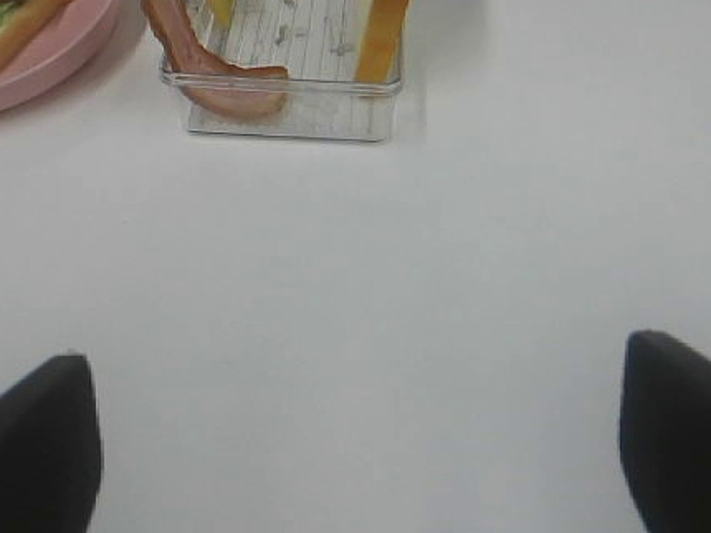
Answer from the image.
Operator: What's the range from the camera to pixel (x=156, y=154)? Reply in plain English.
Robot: In camera coordinates, pixel (x=156, y=154) has a depth of 46.8 cm.
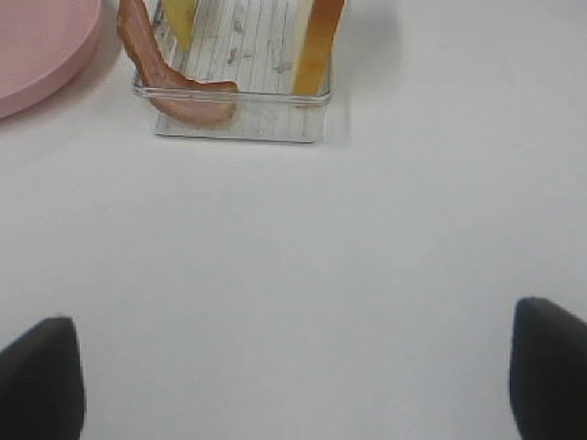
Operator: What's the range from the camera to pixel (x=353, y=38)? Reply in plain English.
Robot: In camera coordinates, pixel (x=353, y=38) has a depth of 54.9 cm.
